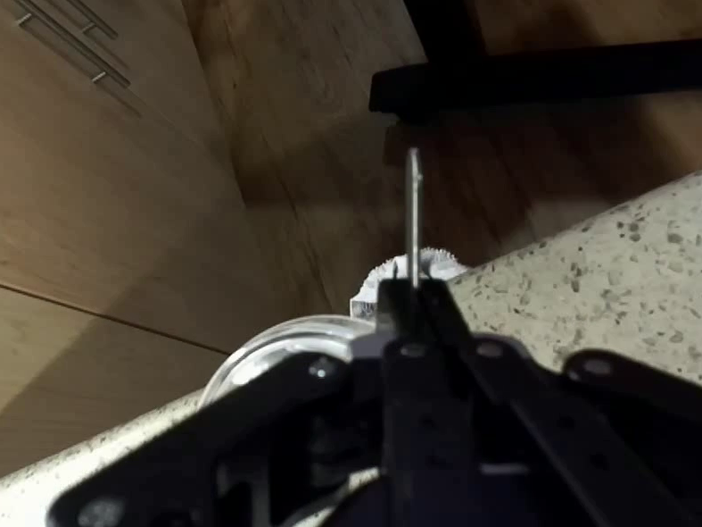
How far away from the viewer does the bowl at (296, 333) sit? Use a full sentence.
The bowl at (296, 333) is at a depth of 9 in.
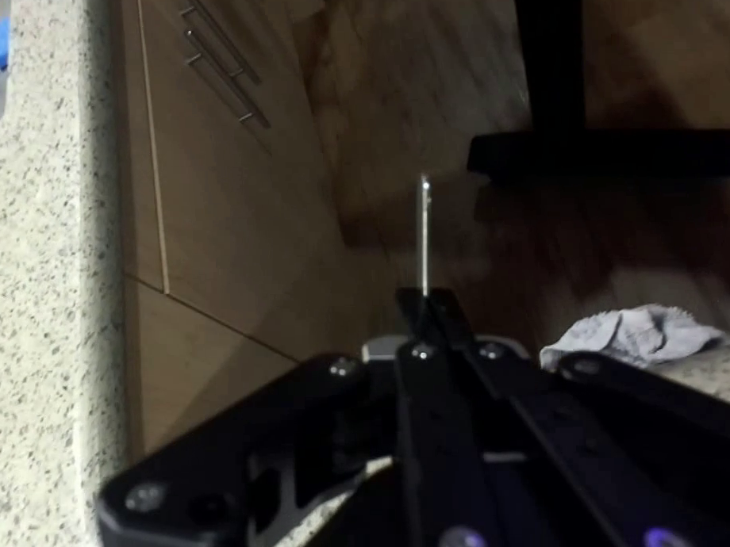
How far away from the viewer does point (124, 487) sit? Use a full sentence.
Point (124, 487) is at a depth of 3 in.
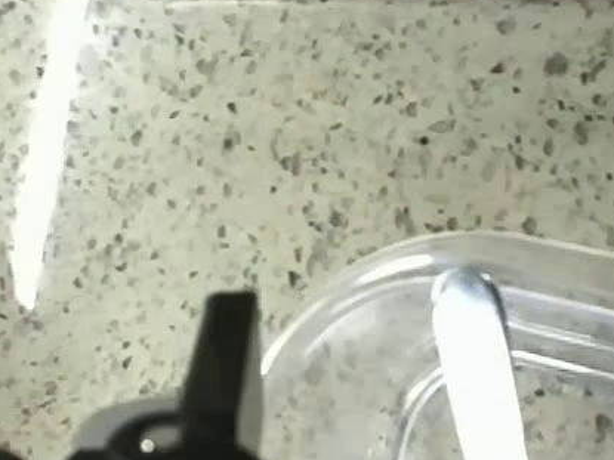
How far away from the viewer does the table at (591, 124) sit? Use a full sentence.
The table at (591, 124) is at a depth of 10 in.
